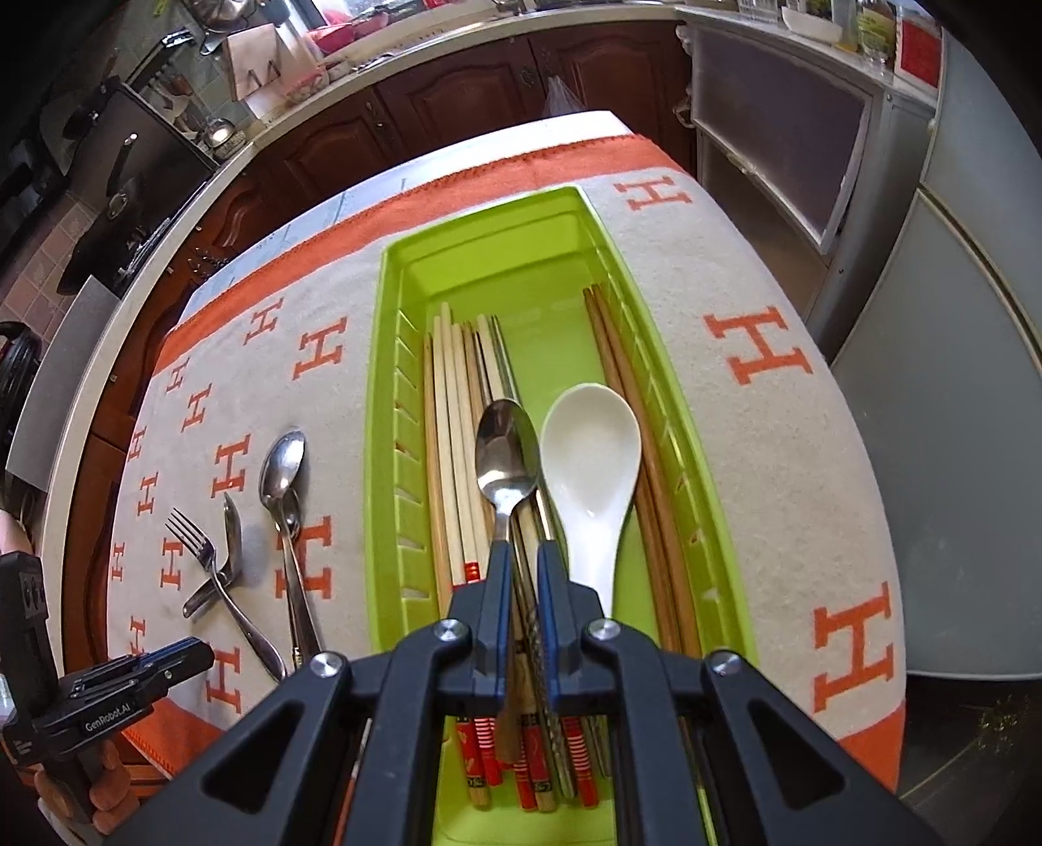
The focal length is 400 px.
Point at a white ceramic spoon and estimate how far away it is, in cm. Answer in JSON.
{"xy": [591, 433], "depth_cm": 16.2}
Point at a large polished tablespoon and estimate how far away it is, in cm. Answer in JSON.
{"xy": [284, 459], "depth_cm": 21.4}
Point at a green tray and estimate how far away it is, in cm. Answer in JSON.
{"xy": [522, 259], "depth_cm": 22.3}
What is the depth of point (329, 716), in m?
0.053
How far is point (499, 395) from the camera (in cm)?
18.5
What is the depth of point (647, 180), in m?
0.244
